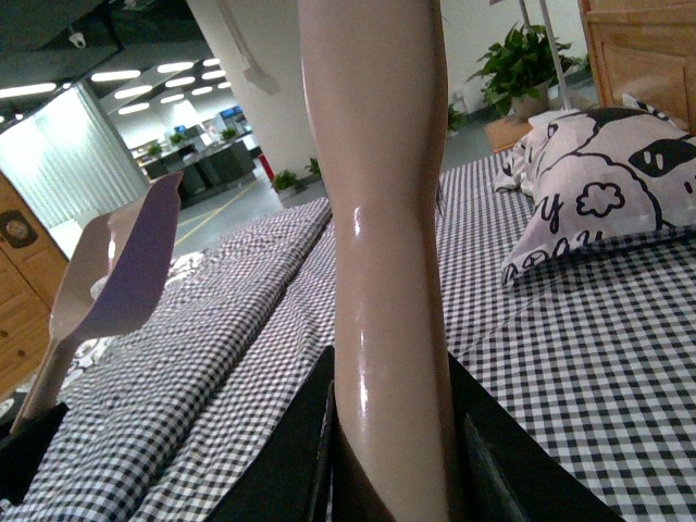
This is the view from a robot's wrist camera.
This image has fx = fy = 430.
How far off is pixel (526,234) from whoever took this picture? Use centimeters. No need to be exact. Somewhere near 76cm.
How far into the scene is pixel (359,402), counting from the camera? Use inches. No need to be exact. Approximately 3in.
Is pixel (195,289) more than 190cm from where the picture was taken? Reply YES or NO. NO
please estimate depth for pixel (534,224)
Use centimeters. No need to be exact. 75cm, roughly.
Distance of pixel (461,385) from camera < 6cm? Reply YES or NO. NO
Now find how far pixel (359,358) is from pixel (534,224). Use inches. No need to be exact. Roughly 29in.
